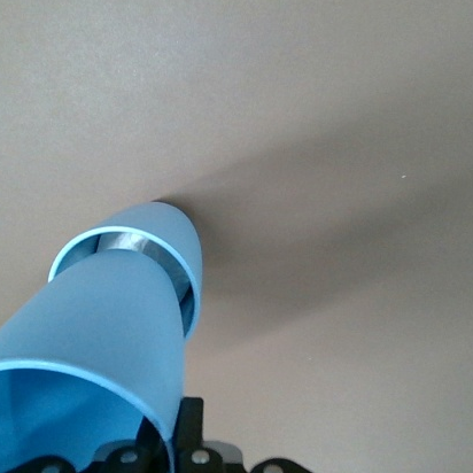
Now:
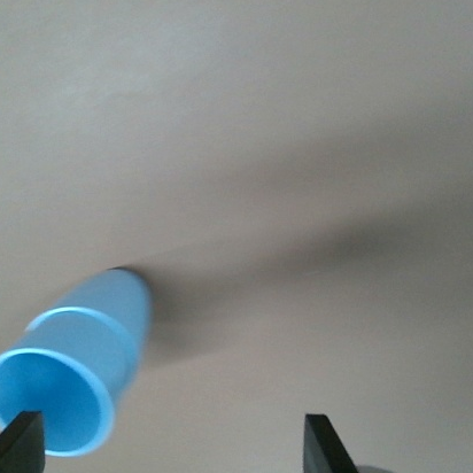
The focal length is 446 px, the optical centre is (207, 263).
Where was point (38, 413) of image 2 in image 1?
on the gripper
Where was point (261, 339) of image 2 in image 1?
[338, 271]
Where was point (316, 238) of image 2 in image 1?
[401, 128]
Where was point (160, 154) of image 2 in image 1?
[191, 40]
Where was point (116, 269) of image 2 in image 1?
[150, 201]
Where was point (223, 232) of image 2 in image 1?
[280, 135]
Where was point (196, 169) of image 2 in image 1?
[240, 54]
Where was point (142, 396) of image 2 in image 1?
[196, 362]
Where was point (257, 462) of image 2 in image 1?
[343, 429]
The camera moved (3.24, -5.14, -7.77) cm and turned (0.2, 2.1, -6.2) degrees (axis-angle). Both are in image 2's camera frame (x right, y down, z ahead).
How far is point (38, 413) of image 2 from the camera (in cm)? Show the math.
In image 1: it moves with the camera, so can't triangulate
Depth: about 14.5 cm
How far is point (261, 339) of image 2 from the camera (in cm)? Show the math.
In image 1: (338, 271)
Lens distortion: small
Corrected for the turn = (338, 271) rotated by (-0.2, -2.1, 6.2) degrees = (319, 286)
Disparity in x = 319 - 261 = 58 px
Pixels from centre = 319 - 207 = 112 px
Depth = (focal length * move right - pixels from centre * move ahead) / disparity = (446 * 3.24 - 112 * (-7.77)) / 58 = (1445.04 - (-870.24)) / 58 = 2315.28 / 58 = 39.9 cm
